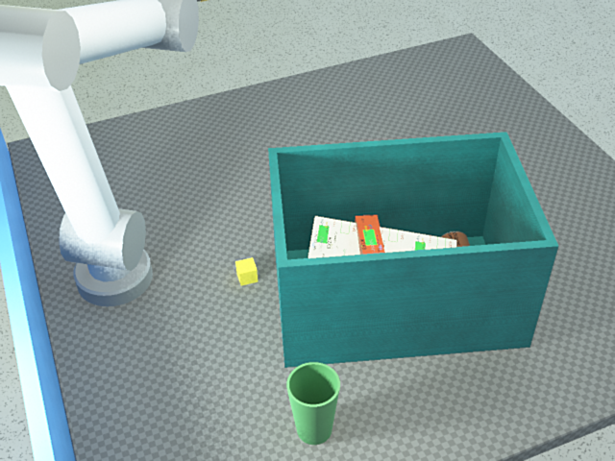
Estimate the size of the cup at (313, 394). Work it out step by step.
Real span ≈ 11.8 cm
Opposite edges: (313, 362), (313, 444)
Apparent span = 444 - 362 = 82 px
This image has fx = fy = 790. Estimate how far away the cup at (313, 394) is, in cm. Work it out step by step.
Distance from the camera = focal length × real span / apparent span = 790 × 11.8 / 82 = 113.7 cm
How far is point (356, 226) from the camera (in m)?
1.287
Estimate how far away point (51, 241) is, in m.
1.410
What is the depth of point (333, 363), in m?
1.203
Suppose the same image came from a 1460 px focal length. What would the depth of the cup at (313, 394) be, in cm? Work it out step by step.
Distance from the camera = focal length × real span / apparent span = 1460 × 11.8 / 82 = 210.1 cm
